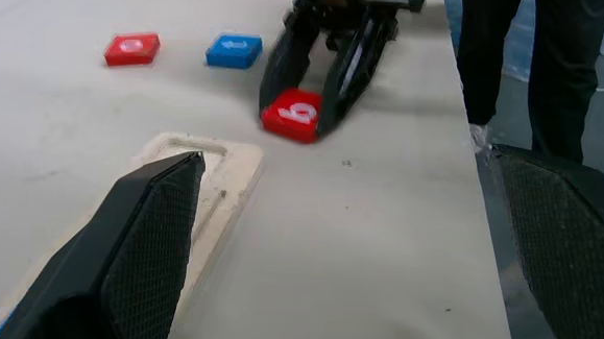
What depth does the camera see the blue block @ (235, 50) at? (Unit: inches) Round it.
Depth: 11 in.
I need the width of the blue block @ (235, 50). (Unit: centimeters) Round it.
Probably around 4 cm.
